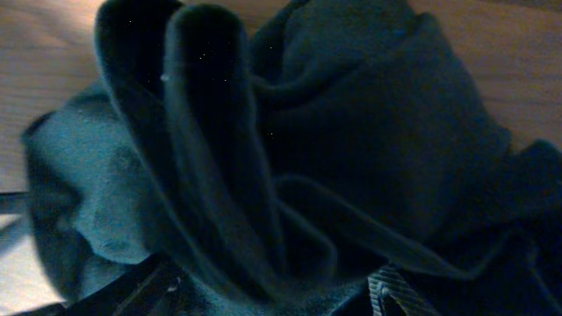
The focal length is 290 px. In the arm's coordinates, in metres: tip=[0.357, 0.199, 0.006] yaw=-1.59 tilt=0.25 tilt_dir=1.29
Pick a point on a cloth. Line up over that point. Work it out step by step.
Cloth: at (287, 157)
Going straight down, the gripper lands at: (277, 261)
Error right in the image ~ 0.002 m
Error up in the image ~ 0.036 m
Image right, in the arm's axes = (cos(yaw), sin(yaw)) = (cos(-1.59), sin(-1.59)) = (-0.019, -1.000)
Image up, in the arm's axes = (-sin(yaw), cos(yaw)) = (1.000, -0.019)
Move = error right * image right + error up * image up = 0.002 * (-0.019, -1.000) + 0.036 * (1.000, -0.019) = (0.036, -0.003) m
New position = tip + move = (0.357, 0.199) + (0.036, -0.003) = (0.393, 0.196) m
Length of the move = sqrt(0.036**2 + (-0.003)**2) = 0.036 m
Lined up already (within 0.02 m)? 0.036 >= 0.02, so no
